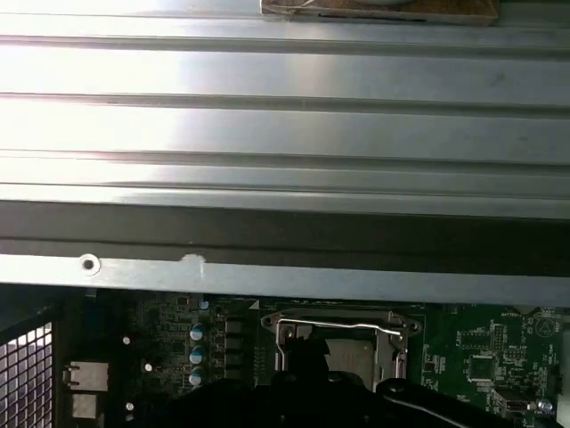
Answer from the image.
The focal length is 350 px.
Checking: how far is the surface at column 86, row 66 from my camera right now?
I'd say 9.8 inches.

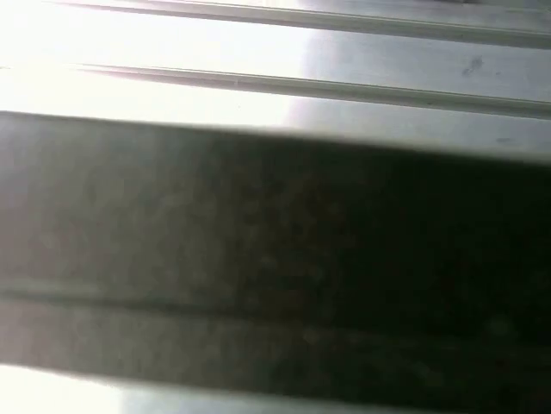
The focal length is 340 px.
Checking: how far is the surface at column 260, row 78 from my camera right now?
I'd say 7.7 inches.

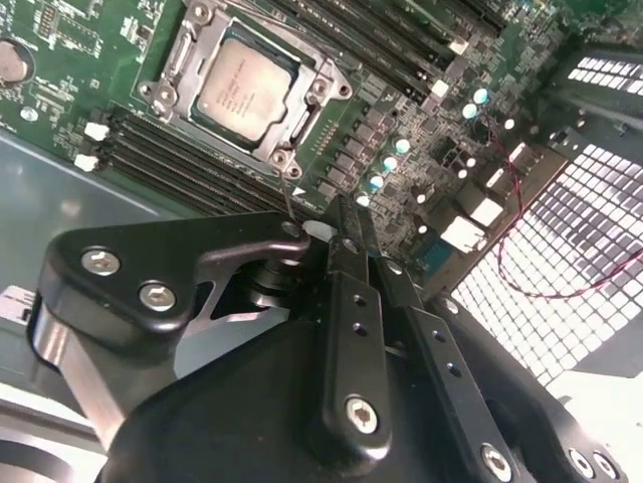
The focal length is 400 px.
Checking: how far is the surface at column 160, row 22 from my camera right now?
I'd say 8.1 inches.

